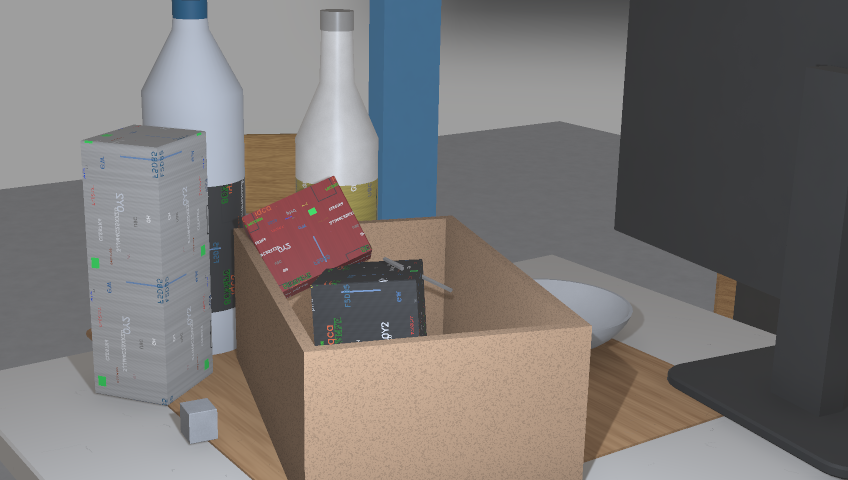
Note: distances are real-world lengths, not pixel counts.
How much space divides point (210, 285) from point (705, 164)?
45.2 cm

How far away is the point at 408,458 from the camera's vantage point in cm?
79.0

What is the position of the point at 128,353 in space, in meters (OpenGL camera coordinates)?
(-0.238, -0.092, -0.950)

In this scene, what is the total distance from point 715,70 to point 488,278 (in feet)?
0.919

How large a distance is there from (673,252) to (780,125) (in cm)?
18.7

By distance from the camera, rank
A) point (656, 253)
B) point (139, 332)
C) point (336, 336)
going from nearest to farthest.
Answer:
point (336, 336) → point (139, 332) → point (656, 253)

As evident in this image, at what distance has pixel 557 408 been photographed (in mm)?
814

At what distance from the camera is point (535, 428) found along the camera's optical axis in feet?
2.668

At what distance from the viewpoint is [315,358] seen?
2.460 ft

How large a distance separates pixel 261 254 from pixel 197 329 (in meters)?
0.086

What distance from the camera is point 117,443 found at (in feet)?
2.917

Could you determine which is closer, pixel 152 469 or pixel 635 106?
pixel 152 469

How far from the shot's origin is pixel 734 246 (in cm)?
103.9

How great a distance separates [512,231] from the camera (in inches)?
191.44

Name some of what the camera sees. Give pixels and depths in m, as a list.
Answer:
- block (198, 420): 0.884 m

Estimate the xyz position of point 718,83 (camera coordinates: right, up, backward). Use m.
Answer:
(0.259, 0.138, -1.035)

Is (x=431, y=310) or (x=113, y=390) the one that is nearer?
(x=113, y=390)

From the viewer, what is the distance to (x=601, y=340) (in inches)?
41.29
